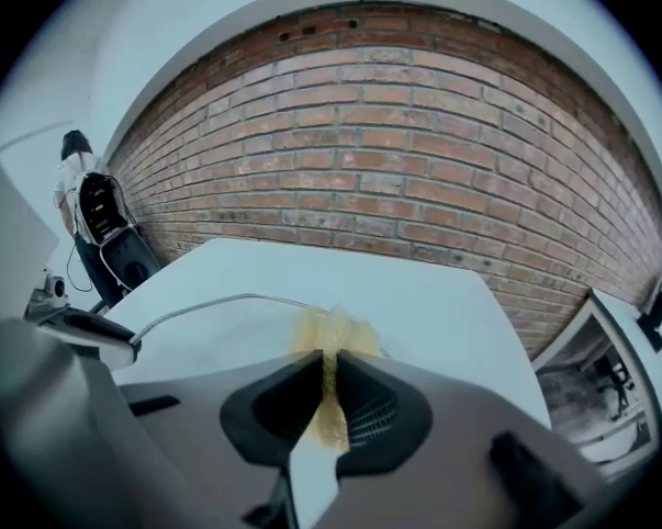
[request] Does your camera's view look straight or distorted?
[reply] It looks distorted, with a strong fisheye curve and dark corners.
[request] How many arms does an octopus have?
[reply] An octopus has eight arms.
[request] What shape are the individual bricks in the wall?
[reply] The bricks are rectangular.
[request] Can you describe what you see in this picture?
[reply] My black gripper jaws are pinching something yellowish and bristly over a white surface, with a curved-looking brick wall behind it and a person wearing a backpack-like device off to the left.
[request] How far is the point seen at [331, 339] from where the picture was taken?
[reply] 116 mm.
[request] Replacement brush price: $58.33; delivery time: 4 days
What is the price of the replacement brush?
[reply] The replacement brush costs $58.33.
